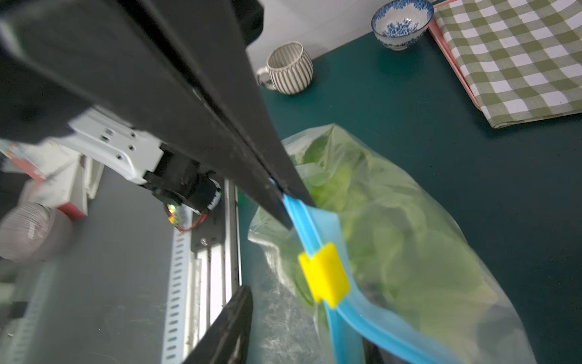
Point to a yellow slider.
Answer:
(323, 276)

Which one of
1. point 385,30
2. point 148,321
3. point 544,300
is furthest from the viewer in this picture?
point 385,30

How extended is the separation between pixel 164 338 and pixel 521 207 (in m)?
0.582

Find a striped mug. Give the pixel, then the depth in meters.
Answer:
(289,67), 0.483 meters

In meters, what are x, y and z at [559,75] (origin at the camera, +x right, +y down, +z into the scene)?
(0.447, -0.165, 0.339)

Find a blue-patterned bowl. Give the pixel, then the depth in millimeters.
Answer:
[401,23], 475 millimeters

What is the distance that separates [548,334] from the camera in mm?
245

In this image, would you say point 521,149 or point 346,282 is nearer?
point 346,282

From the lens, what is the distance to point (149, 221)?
527 millimetres

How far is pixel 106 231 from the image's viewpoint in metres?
0.562

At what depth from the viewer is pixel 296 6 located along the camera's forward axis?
501 mm

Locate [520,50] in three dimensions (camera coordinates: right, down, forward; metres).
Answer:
(0.426, -0.228, 0.381)

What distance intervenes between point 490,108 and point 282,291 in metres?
0.442

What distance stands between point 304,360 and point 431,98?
46.4 cm

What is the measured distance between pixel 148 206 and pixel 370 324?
0.596 metres

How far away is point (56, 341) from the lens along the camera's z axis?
1.555 ft

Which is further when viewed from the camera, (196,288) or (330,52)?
(330,52)

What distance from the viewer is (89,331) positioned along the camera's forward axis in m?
0.458

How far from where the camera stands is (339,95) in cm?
49.6

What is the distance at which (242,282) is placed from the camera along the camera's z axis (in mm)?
395
